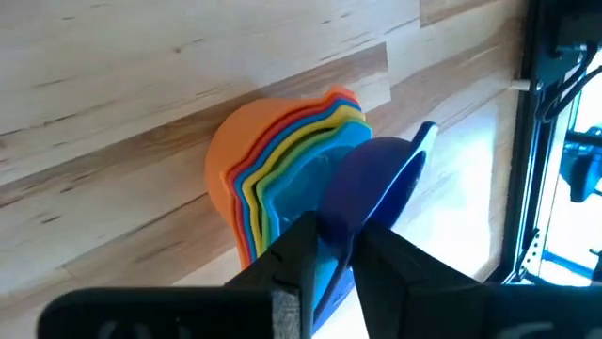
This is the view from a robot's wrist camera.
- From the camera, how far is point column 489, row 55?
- About 30.7 centimeters.
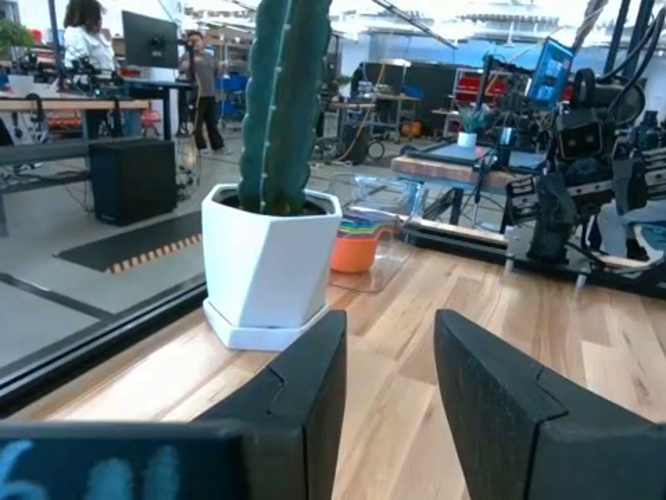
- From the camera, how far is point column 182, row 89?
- About 445.5 centimeters.
